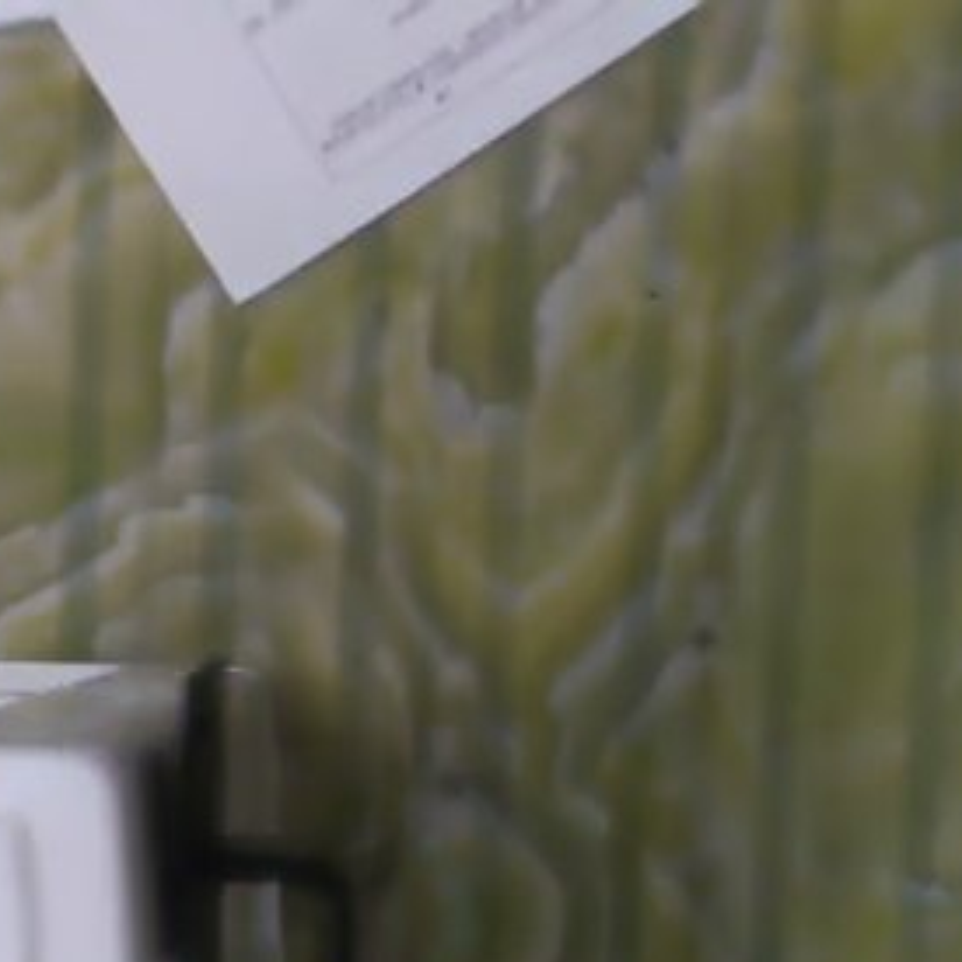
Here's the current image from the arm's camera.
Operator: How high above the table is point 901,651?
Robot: Its height is 0.000m.
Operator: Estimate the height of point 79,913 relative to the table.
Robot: It's 0.190m up.
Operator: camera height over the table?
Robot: It's 0.439m up.
